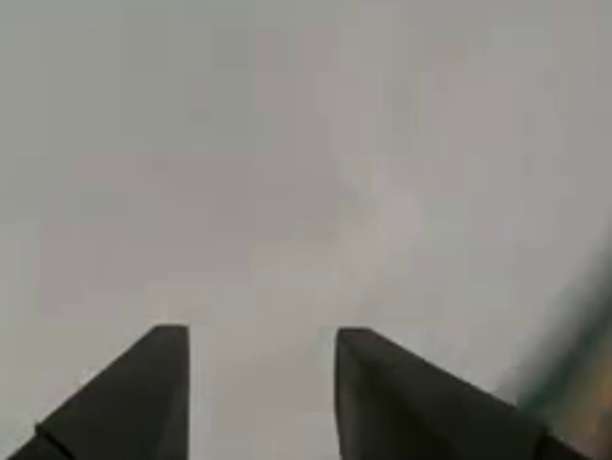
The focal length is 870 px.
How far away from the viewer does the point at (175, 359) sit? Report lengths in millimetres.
93

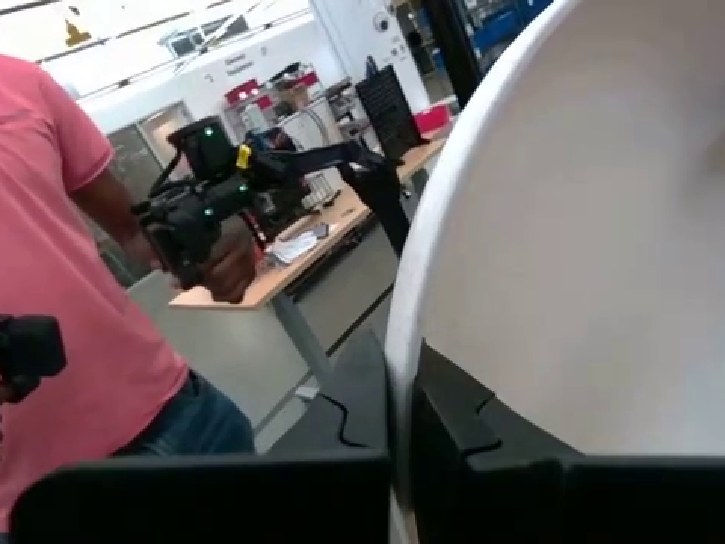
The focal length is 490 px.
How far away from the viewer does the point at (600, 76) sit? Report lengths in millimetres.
137

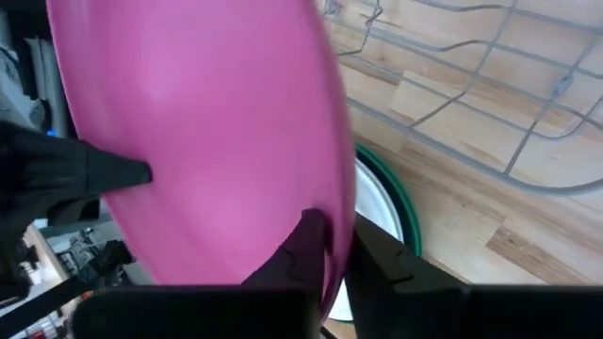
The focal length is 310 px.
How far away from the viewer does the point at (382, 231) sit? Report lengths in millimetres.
85

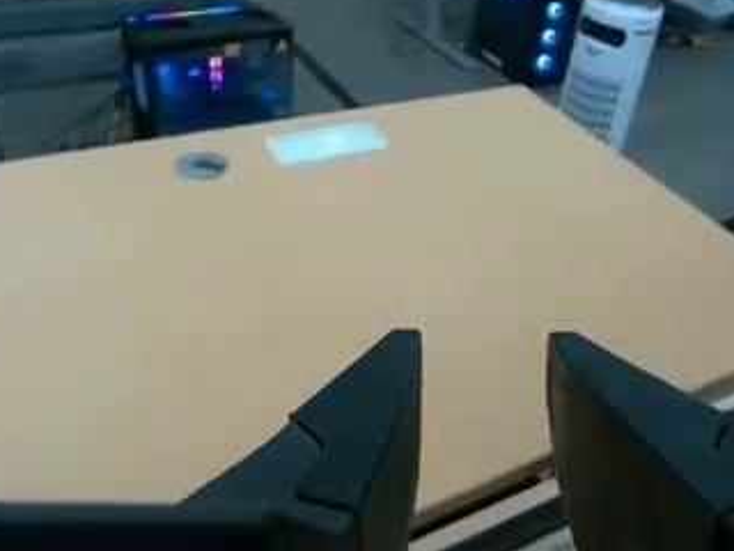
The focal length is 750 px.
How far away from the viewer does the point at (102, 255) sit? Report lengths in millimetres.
909

